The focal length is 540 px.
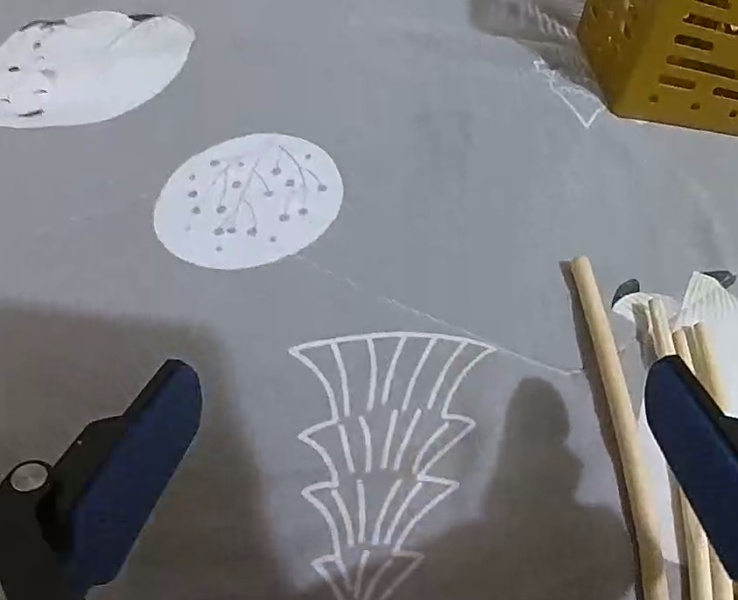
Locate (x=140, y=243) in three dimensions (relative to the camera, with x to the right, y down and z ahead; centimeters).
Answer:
(-7.1, -1.5, 15.8)

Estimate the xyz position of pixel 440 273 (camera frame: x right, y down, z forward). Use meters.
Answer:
(0.021, -0.008, 0.159)

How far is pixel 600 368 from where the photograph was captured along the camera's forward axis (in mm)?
141

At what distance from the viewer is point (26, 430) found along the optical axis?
123 millimetres

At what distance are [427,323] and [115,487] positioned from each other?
0.094 m

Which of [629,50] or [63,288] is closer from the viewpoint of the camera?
[63,288]

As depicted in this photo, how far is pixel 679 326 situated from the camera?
15.2 centimetres

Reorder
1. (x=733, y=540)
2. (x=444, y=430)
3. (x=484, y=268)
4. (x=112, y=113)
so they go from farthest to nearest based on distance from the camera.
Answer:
1. (x=112, y=113)
2. (x=484, y=268)
3. (x=444, y=430)
4. (x=733, y=540)

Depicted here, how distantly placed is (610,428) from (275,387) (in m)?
0.089

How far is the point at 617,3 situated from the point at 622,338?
0.153 meters

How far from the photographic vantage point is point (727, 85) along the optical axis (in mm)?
186

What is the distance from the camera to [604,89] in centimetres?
21.5

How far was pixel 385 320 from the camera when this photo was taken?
0.150m

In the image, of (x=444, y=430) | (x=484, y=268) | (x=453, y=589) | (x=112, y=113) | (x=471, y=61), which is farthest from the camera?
(x=471, y=61)

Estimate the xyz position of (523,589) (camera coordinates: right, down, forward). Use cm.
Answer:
(3.4, 7.0, 11.2)

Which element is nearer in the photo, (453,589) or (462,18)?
(453,589)

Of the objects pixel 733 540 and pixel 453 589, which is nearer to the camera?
pixel 733 540

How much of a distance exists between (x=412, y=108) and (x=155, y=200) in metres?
0.101

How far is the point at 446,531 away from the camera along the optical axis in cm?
11.9

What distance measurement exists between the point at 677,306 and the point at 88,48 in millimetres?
267

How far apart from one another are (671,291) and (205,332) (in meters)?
0.145

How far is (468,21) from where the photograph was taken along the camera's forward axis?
23.3 cm

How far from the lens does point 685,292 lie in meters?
0.158
